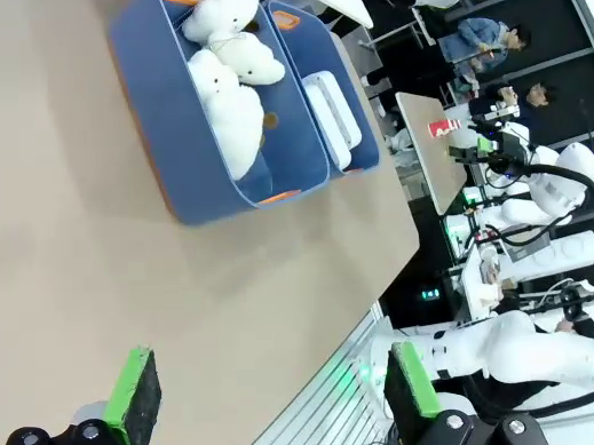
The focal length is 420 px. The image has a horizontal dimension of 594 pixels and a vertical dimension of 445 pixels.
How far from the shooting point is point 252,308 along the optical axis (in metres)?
0.473

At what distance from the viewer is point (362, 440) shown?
0.851m

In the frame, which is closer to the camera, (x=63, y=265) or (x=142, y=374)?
(x=142, y=374)

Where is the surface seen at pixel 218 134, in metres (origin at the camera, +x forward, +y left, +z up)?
(0.424, 0.082, 0.093)

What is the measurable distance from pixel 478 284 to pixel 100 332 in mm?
2053

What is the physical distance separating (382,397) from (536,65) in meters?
4.068

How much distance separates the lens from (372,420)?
0.909 m

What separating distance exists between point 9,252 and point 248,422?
11.81 inches

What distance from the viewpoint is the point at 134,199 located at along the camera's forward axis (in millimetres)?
376

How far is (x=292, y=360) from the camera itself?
50.7cm

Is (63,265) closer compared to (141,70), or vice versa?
(63,265)

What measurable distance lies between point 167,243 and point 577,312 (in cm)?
182.0

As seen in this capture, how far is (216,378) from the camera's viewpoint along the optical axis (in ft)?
1.308

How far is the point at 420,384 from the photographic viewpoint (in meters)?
0.113

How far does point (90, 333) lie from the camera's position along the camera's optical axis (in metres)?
0.302

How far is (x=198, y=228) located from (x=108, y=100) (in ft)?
0.546

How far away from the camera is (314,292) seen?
58.8 cm

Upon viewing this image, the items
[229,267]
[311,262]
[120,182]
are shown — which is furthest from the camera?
[311,262]

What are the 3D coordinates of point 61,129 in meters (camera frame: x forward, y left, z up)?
(0.324, 0.209, 0.086)

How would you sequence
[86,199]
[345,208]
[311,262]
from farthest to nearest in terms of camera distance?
[345,208]
[311,262]
[86,199]

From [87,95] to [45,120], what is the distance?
0.058 metres

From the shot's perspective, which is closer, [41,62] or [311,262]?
[41,62]

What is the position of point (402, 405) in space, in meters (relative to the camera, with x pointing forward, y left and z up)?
(0.119, -0.034, -0.057)
